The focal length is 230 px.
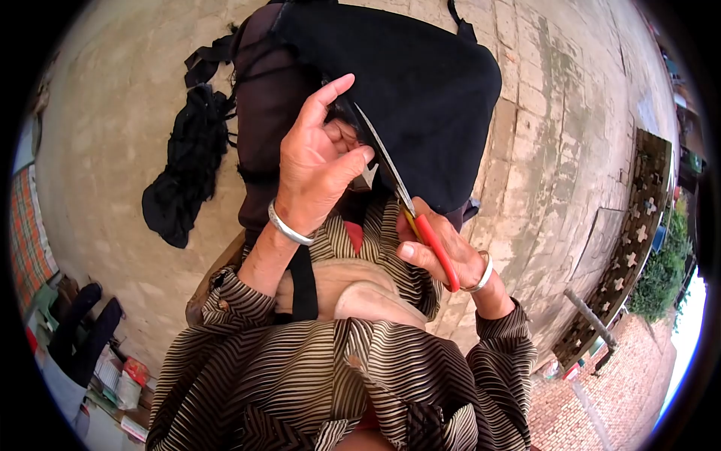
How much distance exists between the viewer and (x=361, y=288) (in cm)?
27.0

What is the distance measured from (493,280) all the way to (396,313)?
0.131m

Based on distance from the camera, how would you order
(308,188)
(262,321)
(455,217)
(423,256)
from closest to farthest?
(308,188) → (423,256) → (262,321) → (455,217)

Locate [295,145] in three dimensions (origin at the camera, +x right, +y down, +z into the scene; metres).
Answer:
(-0.054, -0.065, 0.173)

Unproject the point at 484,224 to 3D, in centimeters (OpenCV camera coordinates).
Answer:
(51.2, -1.2, 87.5)

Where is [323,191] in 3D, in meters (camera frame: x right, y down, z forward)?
(-0.031, -0.029, 0.183)

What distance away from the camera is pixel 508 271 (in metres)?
1.051

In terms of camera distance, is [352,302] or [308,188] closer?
[308,188]

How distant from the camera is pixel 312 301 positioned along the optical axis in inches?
10.39

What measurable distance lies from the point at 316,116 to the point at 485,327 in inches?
13.44

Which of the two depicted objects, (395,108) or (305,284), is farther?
(305,284)

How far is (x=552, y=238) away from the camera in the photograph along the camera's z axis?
0.988m

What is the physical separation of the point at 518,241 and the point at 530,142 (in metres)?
0.492

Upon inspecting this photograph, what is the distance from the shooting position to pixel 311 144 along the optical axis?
18.0 centimetres

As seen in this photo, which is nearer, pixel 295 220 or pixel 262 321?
pixel 295 220

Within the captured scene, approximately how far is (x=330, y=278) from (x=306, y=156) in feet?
0.513

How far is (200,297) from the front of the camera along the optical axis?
238mm

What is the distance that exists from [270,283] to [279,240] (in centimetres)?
7.0

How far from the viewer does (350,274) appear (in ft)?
0.909

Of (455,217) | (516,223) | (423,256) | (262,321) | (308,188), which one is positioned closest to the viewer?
(308,188)

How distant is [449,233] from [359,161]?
123 mm

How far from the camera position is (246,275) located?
22.6 cm

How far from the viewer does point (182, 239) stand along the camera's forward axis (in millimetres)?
677
